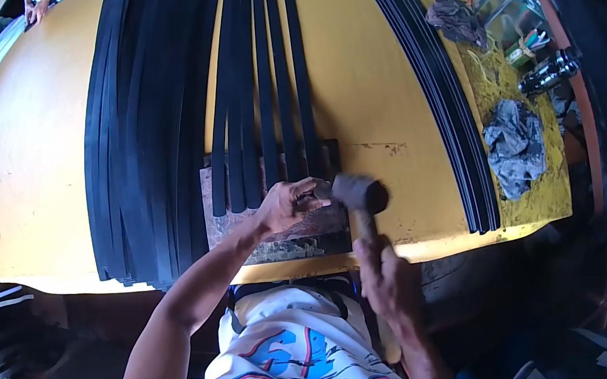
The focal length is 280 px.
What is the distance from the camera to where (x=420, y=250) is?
593mm

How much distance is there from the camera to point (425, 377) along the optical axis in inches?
12.28

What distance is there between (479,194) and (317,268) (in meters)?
0.441

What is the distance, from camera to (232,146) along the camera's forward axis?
582 millimetres

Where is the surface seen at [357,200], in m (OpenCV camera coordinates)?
(0.066, 0.013, 0.342)

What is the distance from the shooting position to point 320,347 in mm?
329

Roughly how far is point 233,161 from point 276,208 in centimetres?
16.2

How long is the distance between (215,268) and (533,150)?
0.781 m

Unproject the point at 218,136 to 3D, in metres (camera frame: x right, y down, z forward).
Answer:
(-0.187, -0.121, 0.592)

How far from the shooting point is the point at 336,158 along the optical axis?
60.0cm

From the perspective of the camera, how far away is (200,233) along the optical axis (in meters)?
0.551

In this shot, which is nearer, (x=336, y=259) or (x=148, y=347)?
(x=148, y=347)

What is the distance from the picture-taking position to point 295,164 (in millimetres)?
575

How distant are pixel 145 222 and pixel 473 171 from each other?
77.6 centimetres

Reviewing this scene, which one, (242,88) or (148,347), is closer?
(148,347)

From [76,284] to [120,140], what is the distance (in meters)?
0.488

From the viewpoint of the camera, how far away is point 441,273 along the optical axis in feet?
4.453

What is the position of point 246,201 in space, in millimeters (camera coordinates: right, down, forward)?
(-115, 23, 560)

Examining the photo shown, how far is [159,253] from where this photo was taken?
0.519 meters

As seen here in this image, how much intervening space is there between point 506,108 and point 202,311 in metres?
0.879
